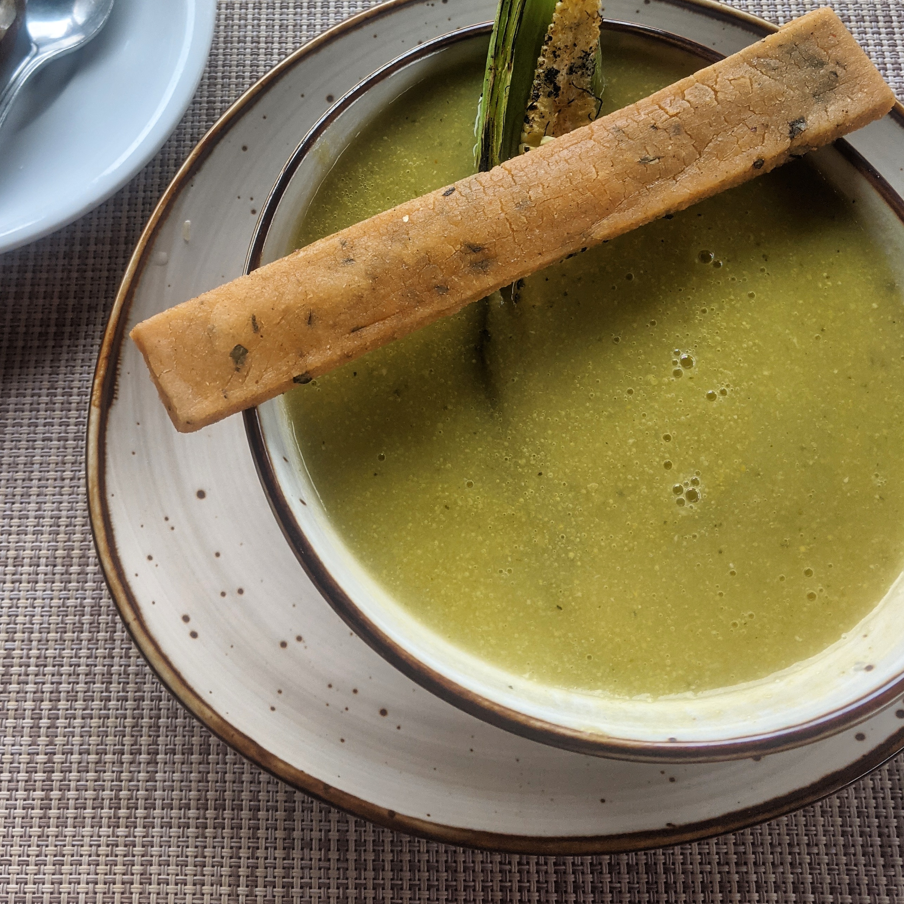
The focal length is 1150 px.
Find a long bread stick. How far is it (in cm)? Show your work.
Pixel: (509, 224)
Edge pixels: (156, 382), (866, 60)
Apparent size = sqrt((866 - 156)^2 + (382 - 60)^2) = 780 px
Physical size: about 18.7 cm
Distance = focal length * physical size / apparent size = 1150 * 18.7 / 780 = 27.6 cm
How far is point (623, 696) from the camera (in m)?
0.282
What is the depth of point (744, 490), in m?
0.286
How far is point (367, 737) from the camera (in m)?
0.299
